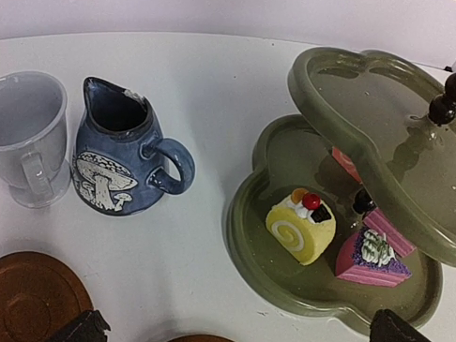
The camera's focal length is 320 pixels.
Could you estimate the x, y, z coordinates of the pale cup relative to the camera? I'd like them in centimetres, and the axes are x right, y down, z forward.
[-19.9, -3.2, 23.8]
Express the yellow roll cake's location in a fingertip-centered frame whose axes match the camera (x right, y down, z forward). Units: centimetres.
[5.0, -0.7, 16.6]
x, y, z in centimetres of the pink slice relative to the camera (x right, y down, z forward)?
[12.0, 8.3, 26.5]
